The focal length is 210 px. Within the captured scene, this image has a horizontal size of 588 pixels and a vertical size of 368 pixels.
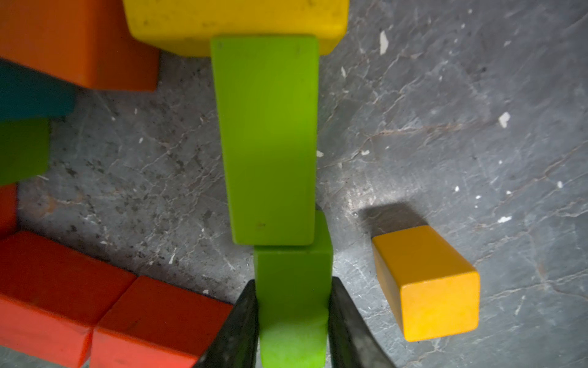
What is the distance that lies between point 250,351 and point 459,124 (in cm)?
12.3

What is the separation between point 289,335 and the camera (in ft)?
0.280

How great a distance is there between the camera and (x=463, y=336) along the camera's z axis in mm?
125

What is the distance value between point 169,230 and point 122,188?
0.091 ft

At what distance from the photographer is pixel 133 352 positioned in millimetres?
89

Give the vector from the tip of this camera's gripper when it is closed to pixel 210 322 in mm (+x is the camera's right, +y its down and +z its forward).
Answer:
(-43, 19, 11)

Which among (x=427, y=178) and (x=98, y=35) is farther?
(x=427, y=178)

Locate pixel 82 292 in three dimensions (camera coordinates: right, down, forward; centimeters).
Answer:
(-9.7, 4.9, 9.4)

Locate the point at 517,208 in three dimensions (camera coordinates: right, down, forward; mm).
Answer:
(108, 14, 99)

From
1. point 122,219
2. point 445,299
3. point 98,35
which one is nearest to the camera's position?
point 98,35

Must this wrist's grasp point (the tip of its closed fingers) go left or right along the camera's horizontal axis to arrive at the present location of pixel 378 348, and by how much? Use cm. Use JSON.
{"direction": "right", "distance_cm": 2.5}

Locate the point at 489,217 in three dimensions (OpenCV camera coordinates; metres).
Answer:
(0.096, 0.018, 0.101)

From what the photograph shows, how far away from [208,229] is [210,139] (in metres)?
0.042

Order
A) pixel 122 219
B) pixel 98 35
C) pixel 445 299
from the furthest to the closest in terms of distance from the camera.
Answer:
pixel 122 219, pixel 445 299, pixel 98 35

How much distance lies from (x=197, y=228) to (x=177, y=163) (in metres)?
0.032

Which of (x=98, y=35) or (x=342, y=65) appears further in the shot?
(x=342, y=65)

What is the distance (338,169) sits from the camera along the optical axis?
93 millimetres

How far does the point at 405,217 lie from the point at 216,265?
100 mm

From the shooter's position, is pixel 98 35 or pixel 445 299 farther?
pixel 445 299

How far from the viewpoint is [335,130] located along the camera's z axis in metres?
0.088

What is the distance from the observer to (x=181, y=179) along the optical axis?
9.5 centimetres

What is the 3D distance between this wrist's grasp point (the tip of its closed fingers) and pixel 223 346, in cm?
3.9

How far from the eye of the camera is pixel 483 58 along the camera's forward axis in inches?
3.14

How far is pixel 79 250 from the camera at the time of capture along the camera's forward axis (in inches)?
4.23

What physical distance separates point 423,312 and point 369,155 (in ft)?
0.200

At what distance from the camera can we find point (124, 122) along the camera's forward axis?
0.087 m

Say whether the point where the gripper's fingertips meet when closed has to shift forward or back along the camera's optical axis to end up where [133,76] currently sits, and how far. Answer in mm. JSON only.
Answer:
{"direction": "back", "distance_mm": 25}
